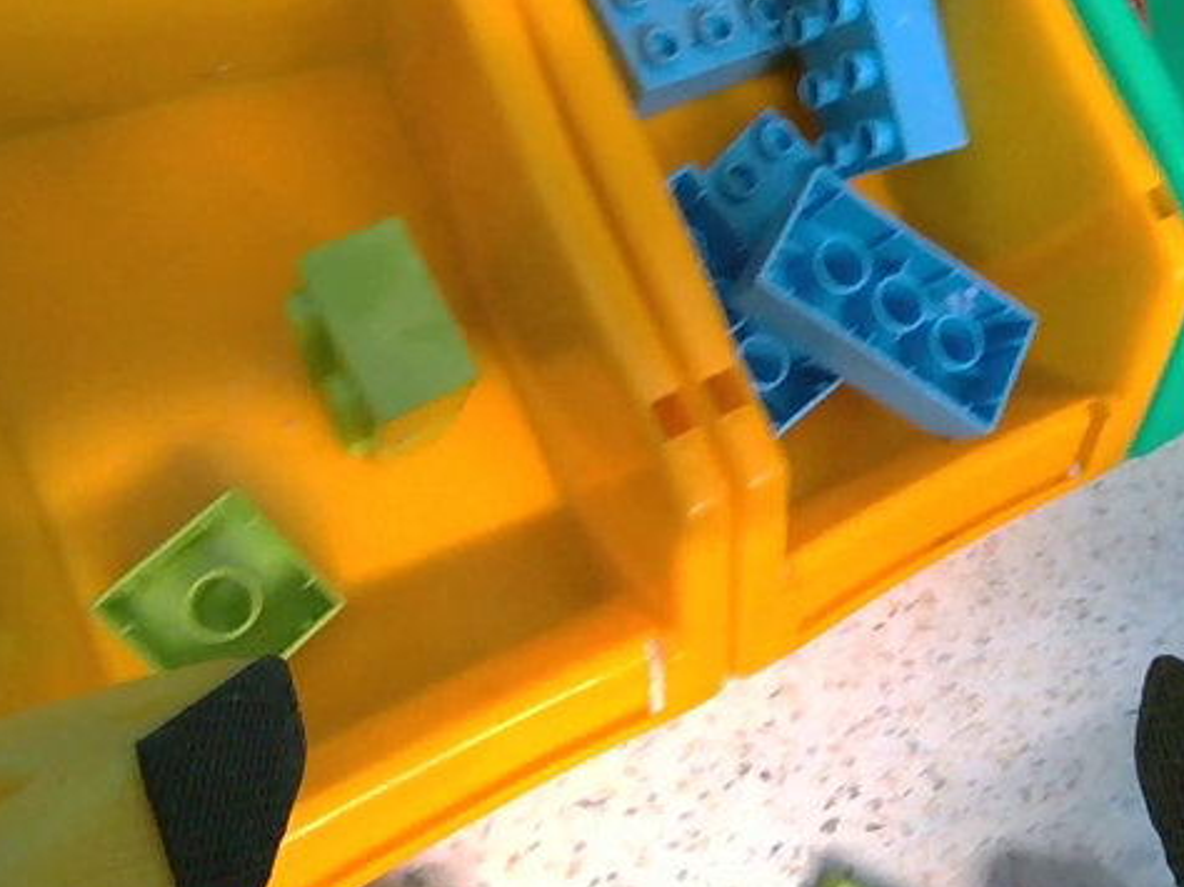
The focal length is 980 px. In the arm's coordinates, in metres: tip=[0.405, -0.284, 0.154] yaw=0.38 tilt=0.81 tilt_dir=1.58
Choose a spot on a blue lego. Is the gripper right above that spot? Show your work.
Blue lego: pixel (848, 286)
Spot straight below the gripper: (534, 668)
Gap right in the image ≈ 0.062 m
Gap up in the image ≈ 0.081 m
Image right, in the arm's axes = (cos(yaw), sin(yaw)) = (cos(0.38), sin(0.38)) = (0.929, 0.371)
Image up, in the arm's axes = (-sin(yaw), cos(yaw)) = (-0.371, 0.929)
Move = gap right × image right + gap up × image up = 0.062 × (0.929, 0.371) + 0.081 × (-0.371, 0.929) = (0.028, 0.098) m
Goal = tip + move = (0.405, -0.284) + (0.028, 0.098) = (0.433, -0.186) m
Length of the move = √(0.028² + 0.098²) = 0.102 m
Lined up (within 0.02 m)? 0.102 ≥ 0.02, so no
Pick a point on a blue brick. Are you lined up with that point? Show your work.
Blue brick: pixel (693, 16)
Spot straight below the gripper: (534, 668)
Gap right in the image ≈ 0.034 m
Gap up in the image ≈ 0.157 m
Image right, in the arm's axes = (cos(yaw), sin(yaw)) = (cos(0.38), sin(0.38)) = (0.929, 0.371)
Image up, in the arm's axes = (-sin(yaw), cos(yaw)) = (-0.371, 0.929)
Move = gap right × image right + gap up × image up = 0.034 × (0.929, 0.371) + 0.157 × (-0.371, 0.929) = (-0.027, 0.158) m
Goal = tip + move = (0.405, -0.284) + (-0.027, 0.158) = (0.378, -0.126) m
Length of the move = √((-0.027)² + 0.158²) = 0.160 m
Lined up (within 0.02 m)? 0.160 ≥ 0.02, so no
